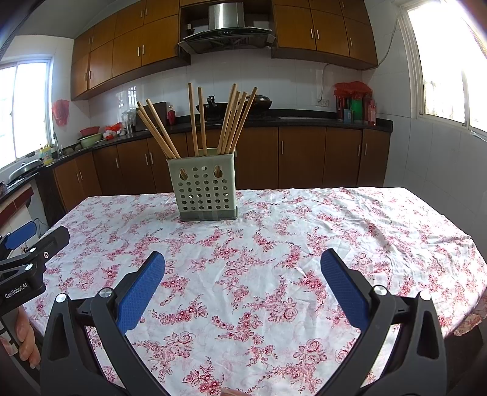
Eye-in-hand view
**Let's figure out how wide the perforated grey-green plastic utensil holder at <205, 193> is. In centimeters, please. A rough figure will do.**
13 cm.

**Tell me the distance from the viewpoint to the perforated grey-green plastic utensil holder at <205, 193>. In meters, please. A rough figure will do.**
0.38 m.

